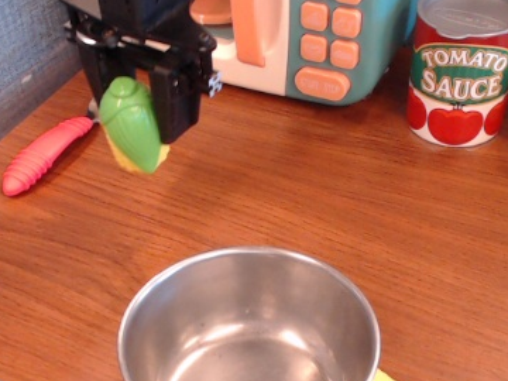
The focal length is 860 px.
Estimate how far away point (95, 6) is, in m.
0.453
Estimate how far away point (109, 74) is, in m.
0.478
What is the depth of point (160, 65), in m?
0.440
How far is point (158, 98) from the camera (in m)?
0.452
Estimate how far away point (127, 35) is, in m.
0.438
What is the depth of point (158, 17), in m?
0.440
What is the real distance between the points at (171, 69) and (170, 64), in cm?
0.5
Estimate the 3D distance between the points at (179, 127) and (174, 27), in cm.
5.9
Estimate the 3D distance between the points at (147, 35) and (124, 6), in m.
0.018
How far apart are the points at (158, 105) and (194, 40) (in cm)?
4.4
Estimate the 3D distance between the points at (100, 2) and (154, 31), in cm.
3.1
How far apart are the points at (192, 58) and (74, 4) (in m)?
0.071
